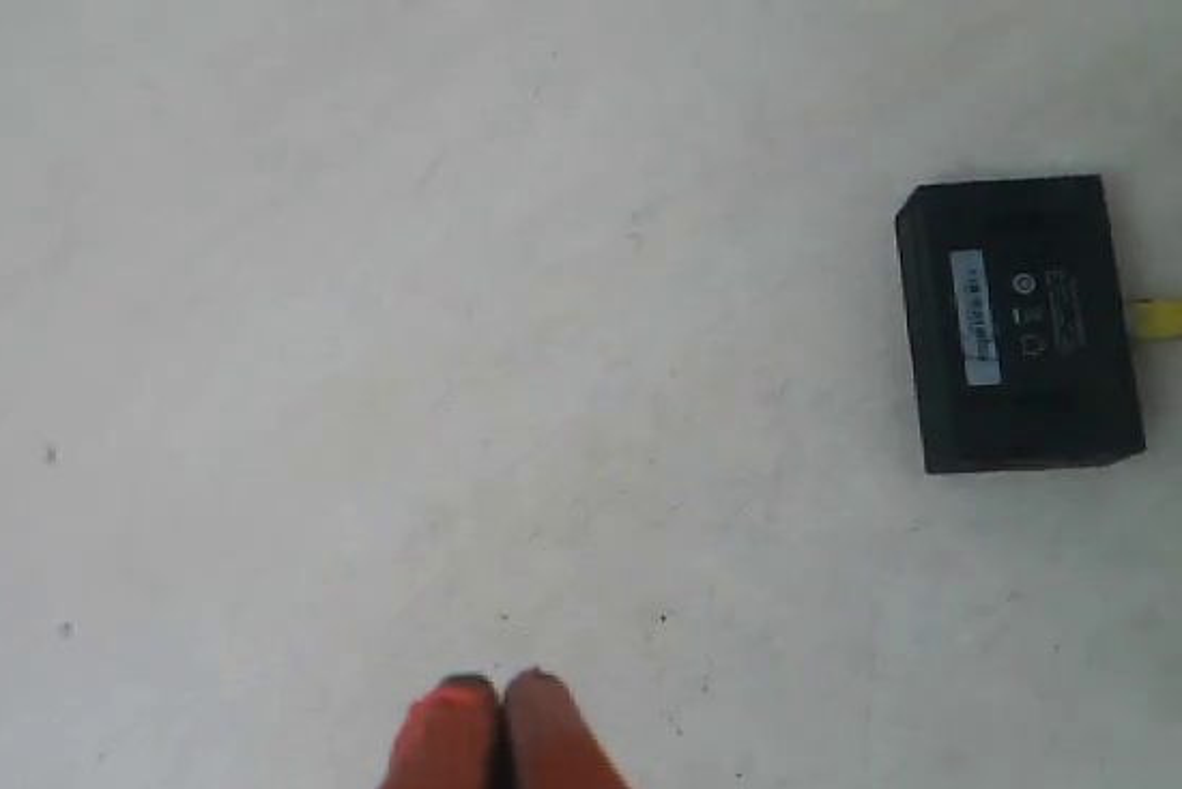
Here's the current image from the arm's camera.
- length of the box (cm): 8.3
